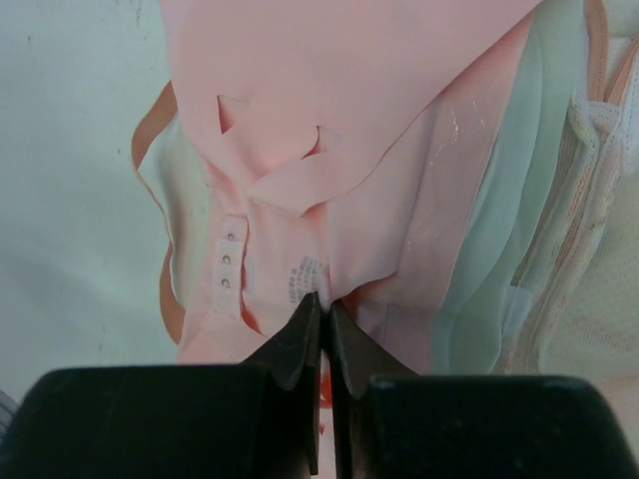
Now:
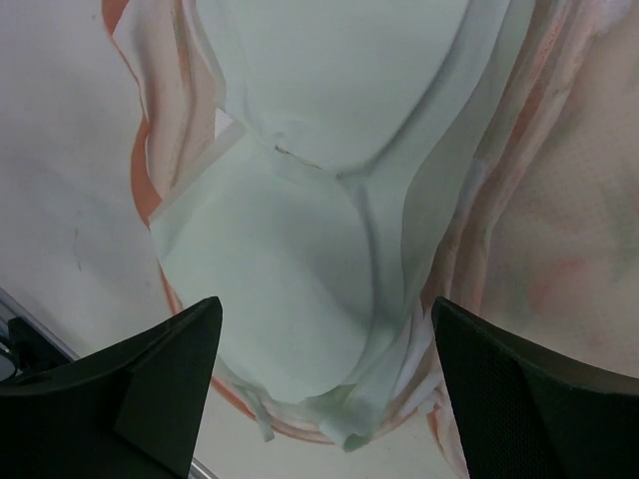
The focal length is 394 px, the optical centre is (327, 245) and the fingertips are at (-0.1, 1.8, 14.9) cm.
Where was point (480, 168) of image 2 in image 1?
[526, 297]
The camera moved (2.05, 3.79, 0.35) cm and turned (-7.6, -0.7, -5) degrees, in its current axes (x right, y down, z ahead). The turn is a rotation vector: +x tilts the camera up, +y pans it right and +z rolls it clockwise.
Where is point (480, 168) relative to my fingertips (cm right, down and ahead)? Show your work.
In image 1: (526, 297)
Lens distortion: small
Without the rotation = (526, 297) rotated by (7.6, 0.7, 5) degrees = (527, 262)
Disparity in y = 262 - 168 = 94 px
Pixels from centre = 262 - 245 = 17 px
Depth = (focal length · move down - pixels from centre · move ahead) / disparity = (394 · 3.79 - 17 · 0.35) / 94 = (1493.26 - 5.95) / 94 = 1487.31 / 94 = 15.8 cm
Right of the camera = (x - centre x) · depth / focal length = (480 - 327) · 15.8 / 394 = 6.1 cm
Down from the camera = (y - centre y) · depth / focal length = (168 - 245) · 15.8 / 394 = -3.1 cm
Offset = (right, down, depth) - fingertips = (6.1, -3.1, 15.8) - (-0.1, 1.8, 14.9) = (6.2, -4.9, 0.9) cm
Between the fingers? no
